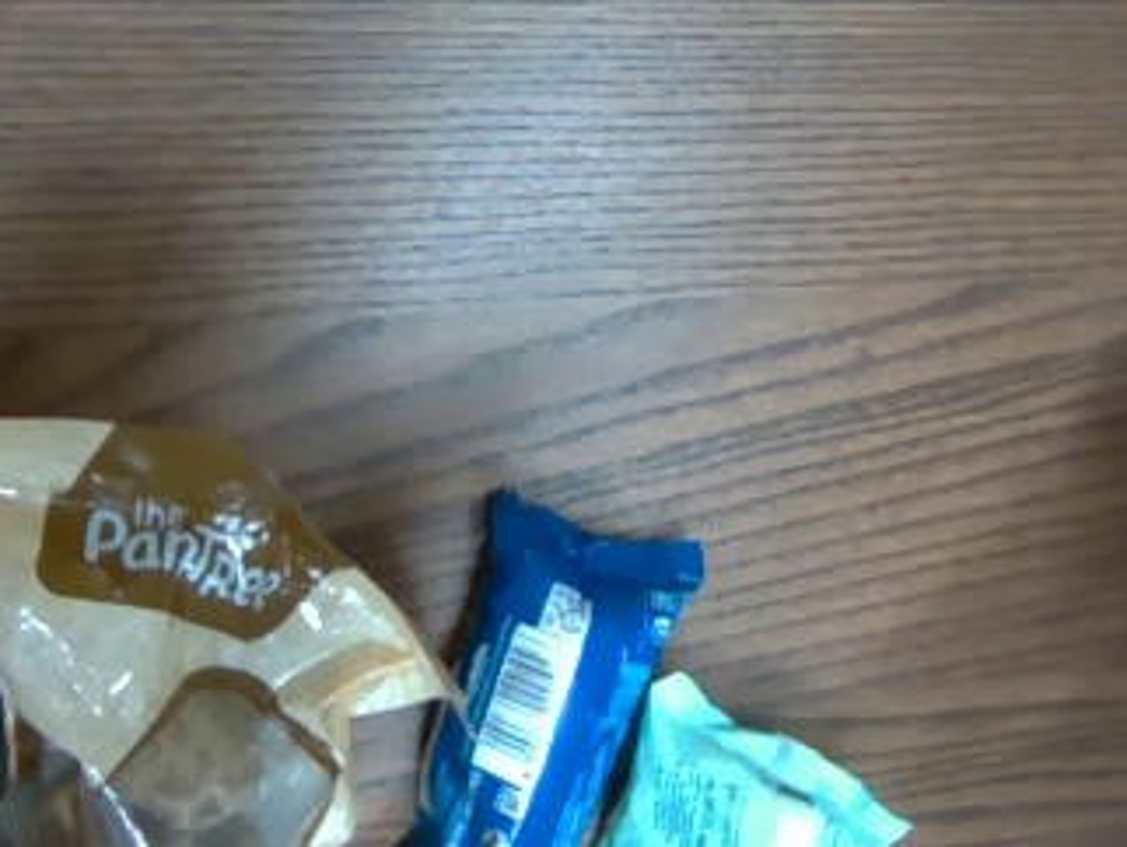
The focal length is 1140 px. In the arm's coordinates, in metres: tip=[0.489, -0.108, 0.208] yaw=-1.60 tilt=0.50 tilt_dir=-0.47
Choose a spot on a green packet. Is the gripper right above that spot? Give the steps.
Green packet: at (747, 824)
Where the gripper would land: (400, 432)
Gap right in the image ≈ 0.084 m
Gap up in the image ≈ -0.097 m
Image right, in the arm's axes = (cos(yaw), sin(yaw)) = (cos(-1.60), sin(-1.60)) = (-0.029, -1.000)
Image up, in the arm's axes = (-sin(yaw), cos(yaw)) = (1.000, -0.029)
Move = gap right × image right + gap up × image up = 0.084 × (-0.029, -1.000) + (-0.097) × (1.000, -0.029) = (-0.099, -0.081) m
New position = tip + move = (0.489, -0.108) + (-0.099, -0.081) = (0.390, -0.189) m
Length of the move = √((-0.099)² + (-0.081)²) = 0.128 m
Lined up (within 0.02 m)? 0.128 ≥ 0.02, so no
